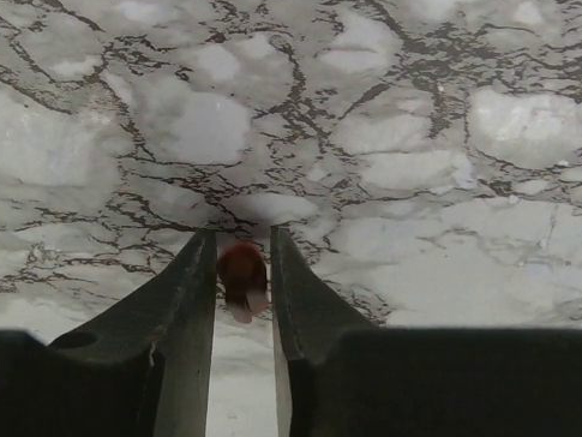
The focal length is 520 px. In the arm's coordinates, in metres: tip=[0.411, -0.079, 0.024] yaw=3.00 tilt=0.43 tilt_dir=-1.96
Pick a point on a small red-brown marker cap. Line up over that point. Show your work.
Small red-brown marker cap: at (243, 276)
Going straight down, the gripper lands at: (242, 229)
Offset right in the image ≈ -0.001 m
Offset up in the image ≈ -0.008 m
Image right, in the arm's axes = (cos(yaw), sin(yaw)) = (cos(3.00), sin(3.00)) = (-0.990, 0.141)
Image up, in the arm's axes = (-sin(yaw), cos(yaw)) = (-0.141, -0.990)
Move = offset right * image right + offset up * image up = -0.001 * (-0.990, 0.141) + (-0.008) * (-0.141, -0.990) = (0.002, 0.008) m
New position = tip + move = (0.411, -0.079) + (0.002, 0.008) = (0.413, -0.071) m
Length of the move = sqrt(0.002^2 + 0.008^2) = 0.008 m
Already lined up (within 0.02 m)? 0.008 < 0.02, so yes
